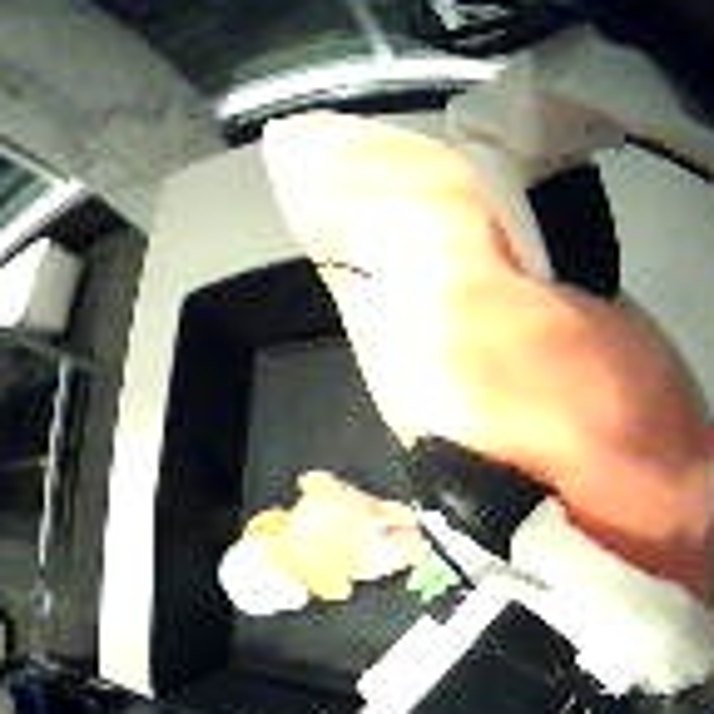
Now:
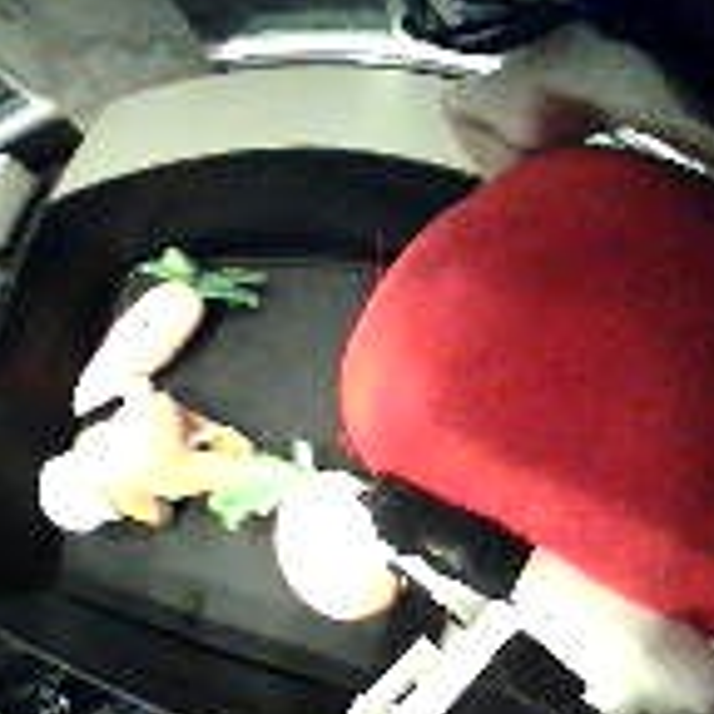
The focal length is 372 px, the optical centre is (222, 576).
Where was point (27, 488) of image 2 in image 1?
[206, 573]
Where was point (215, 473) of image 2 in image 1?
[405, 553]
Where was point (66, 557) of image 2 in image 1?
[237, 635]
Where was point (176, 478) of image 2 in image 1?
[371, 556]
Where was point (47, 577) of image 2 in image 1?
[221, 656]
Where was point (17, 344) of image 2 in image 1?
[183, 439]
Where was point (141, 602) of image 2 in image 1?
[324, 671]
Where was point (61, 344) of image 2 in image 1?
[216, 433]
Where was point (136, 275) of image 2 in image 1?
[263, 356]
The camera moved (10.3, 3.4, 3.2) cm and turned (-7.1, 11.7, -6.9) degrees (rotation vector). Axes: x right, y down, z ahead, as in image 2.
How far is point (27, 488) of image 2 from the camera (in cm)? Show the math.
Same point in image 1: (206, 573)
Lens distortion: too large to triangulate
Depth by eye ~ 34.7 cm
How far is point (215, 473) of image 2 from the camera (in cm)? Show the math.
Same point in image 1: (405, 553)
Lens distortion: too large to triangulate
Depth by eye ~ 28.4 cm
